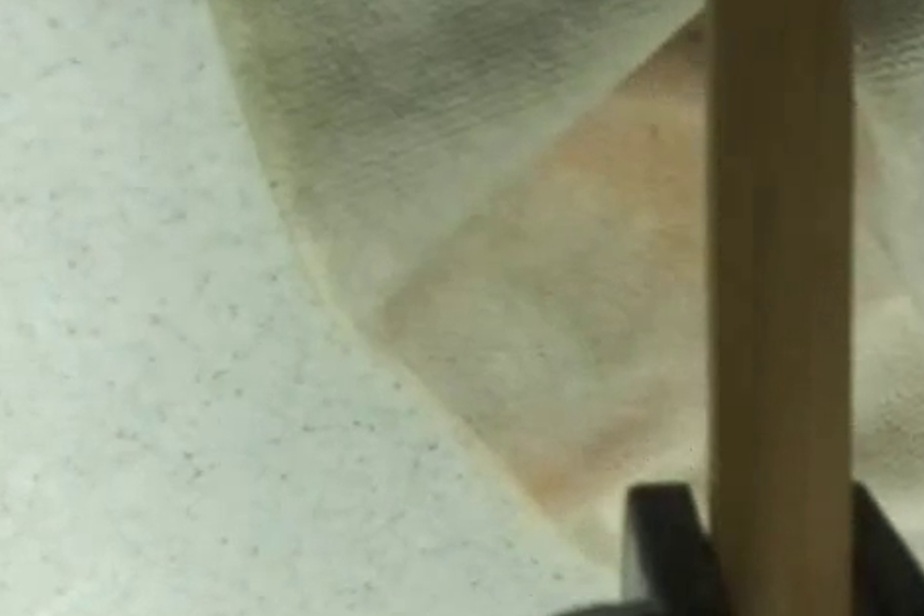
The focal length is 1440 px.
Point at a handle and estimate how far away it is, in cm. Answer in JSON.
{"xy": [777, 178], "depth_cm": 13.7}
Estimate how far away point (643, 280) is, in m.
0.312
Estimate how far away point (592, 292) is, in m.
0.311
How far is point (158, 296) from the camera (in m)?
0.298
